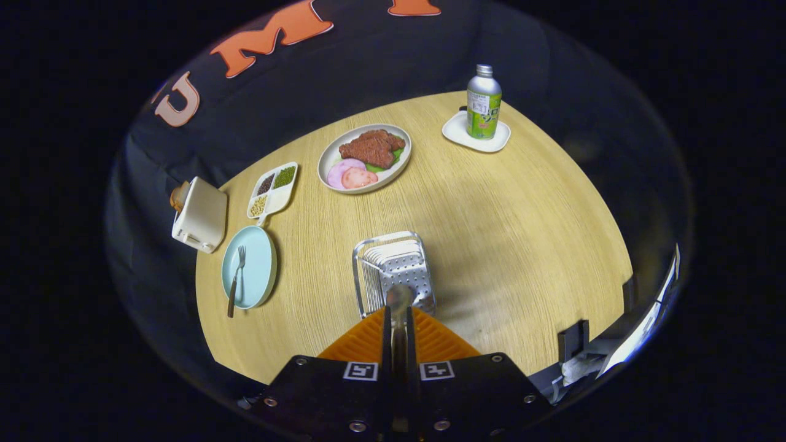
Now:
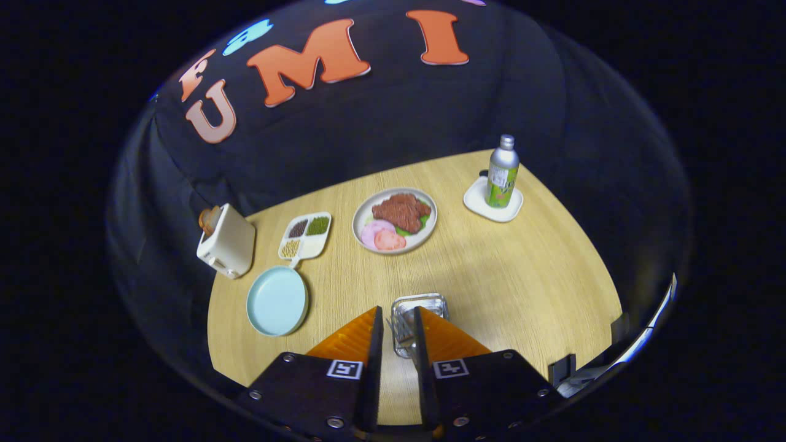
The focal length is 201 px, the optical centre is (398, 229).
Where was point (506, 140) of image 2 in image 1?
[483, 67]
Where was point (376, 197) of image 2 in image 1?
[344, 137]
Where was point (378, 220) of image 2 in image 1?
[346, 159]
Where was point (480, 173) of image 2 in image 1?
[460, 108]
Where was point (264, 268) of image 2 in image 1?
[234, 233]
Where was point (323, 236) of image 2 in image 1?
[289, 185]
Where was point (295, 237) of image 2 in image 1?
[262, 194]
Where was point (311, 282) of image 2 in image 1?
[279, 238]
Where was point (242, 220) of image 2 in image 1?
[215, 191]
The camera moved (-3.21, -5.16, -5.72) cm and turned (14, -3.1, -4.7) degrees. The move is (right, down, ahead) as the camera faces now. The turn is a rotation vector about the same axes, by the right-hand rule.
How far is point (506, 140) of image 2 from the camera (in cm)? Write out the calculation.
Same point in image 1: (483, 67)
Lens distortion: too large to triangulate
Estimated depth ≈ 32.8 cm
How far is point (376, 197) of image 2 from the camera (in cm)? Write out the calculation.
Same point in image 1: (344, 137)
Lens distortion: too large to triangulate
Estimated depth ≈ 55.7 cm
